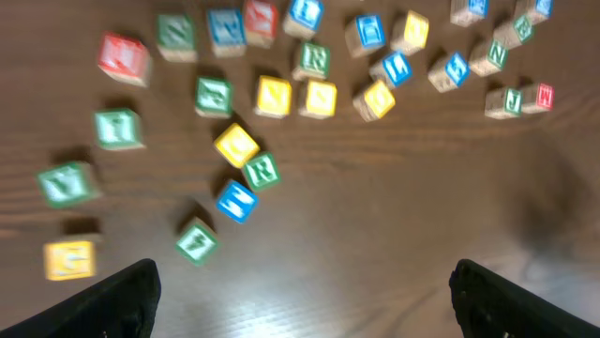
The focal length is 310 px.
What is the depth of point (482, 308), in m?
0.076
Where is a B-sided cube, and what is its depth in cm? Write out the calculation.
Position in the image: (126, 60)
Edge pixels: (119, 81), (131, 38)
Size in pixels = sqrt((131 - 119)**2 + (81 - 38)**2) = 45 px
Real size ~ 3.8 cm
Distance from the camera = focal length * real size / size in pixels = 310 * 3.8 / 45 = 26.2 cm
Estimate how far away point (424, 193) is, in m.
0.393
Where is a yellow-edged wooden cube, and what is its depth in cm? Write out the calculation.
Position in the image: (274, 97)
Edge pixels: (271, 117), (276, 78)
Size in pixels = sqrt((276 - 271)**2 + (117 - 78)**2) = 39 px
Real size ~ 3.9 cm
Distance from the camera = focal length * real size / size in pixels = 310 * 3.9 / 39 = 31.0 cm
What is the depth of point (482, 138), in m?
0.422
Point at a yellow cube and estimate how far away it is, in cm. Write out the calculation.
Position in the image: (236, 145)
Edge pixels: (223, 133), (249, 158)
Size in pixels = sqrt((249 - 223)**2 + (158 - 133)**2) = 36 px
Real size ~ 3.4 cm
Distance from the camera = focal length * real size / size in pixels = 310 * 3.4 / 36 = 29.3 cm
